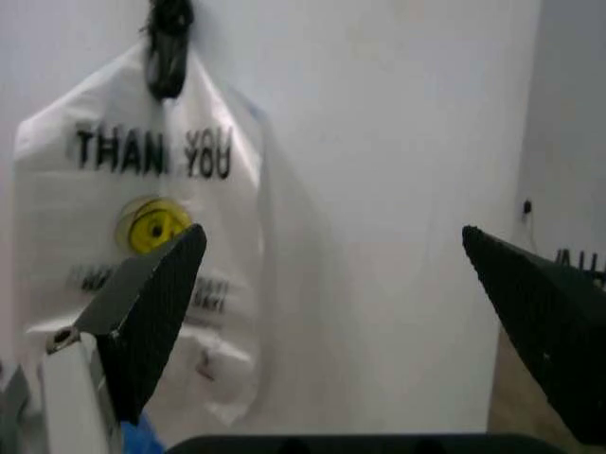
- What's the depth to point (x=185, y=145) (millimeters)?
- Roughly 412 mm.
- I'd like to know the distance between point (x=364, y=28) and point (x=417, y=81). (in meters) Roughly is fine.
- It's about 0.09 m.
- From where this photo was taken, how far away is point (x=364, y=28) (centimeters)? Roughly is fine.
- Somewhere near 43 cm.
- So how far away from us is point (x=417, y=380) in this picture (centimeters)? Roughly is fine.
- I'd estimate 47 cm.
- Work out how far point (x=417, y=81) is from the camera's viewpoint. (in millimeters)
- Roughly 429 mm.
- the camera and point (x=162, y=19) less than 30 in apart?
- yes
